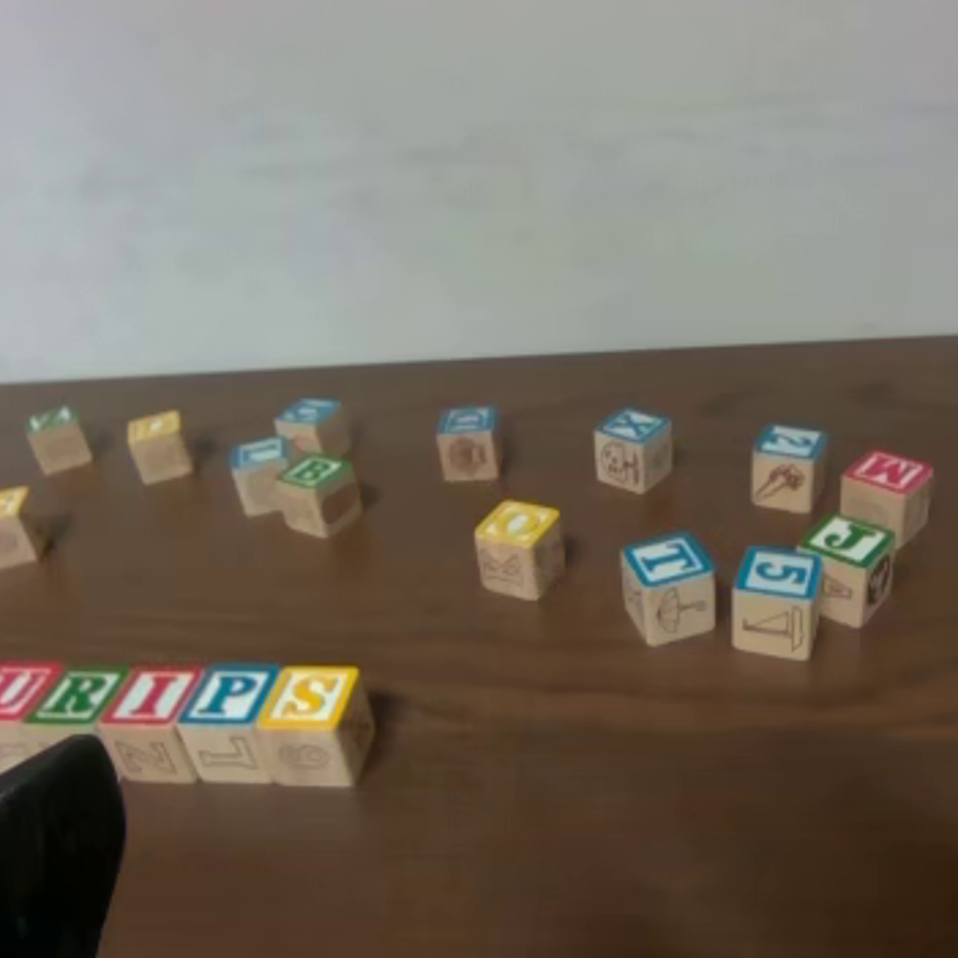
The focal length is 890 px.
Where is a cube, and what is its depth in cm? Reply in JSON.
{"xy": [664, 577], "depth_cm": 35.1}
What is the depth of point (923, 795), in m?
0.288
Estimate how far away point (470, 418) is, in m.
0.489
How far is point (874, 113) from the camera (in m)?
0.529
